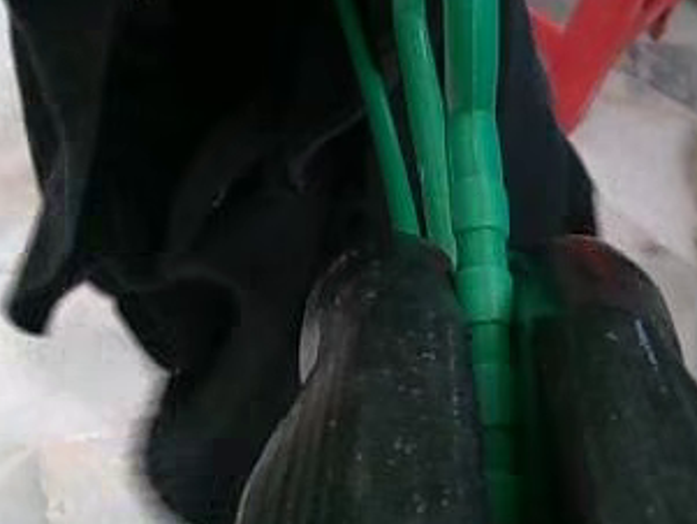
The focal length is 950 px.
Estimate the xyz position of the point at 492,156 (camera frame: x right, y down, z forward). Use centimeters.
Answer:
(1.4, -1.0, 9.1)

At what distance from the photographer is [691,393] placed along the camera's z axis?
0.07 m

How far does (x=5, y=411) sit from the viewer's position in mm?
915

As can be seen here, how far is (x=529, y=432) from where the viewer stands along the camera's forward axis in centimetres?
7.2

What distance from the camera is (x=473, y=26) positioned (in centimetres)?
8.9

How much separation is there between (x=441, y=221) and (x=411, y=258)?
0.01 m

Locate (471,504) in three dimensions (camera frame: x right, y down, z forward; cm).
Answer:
(0.8, 1.6, 6.1)

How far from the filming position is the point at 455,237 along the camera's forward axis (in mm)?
89

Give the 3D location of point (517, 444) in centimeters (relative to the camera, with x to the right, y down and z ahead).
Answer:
(1.4, 1.4, 7.5)

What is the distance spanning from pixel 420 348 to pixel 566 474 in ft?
0.04

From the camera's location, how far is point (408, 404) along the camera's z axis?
65 mm

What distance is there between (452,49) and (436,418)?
4.1cm

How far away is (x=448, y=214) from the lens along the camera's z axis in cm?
9.3

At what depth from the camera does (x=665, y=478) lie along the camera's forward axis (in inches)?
2.38

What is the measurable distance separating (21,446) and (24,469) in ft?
0.07

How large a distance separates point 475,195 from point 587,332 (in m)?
0.02

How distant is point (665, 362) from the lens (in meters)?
0.07
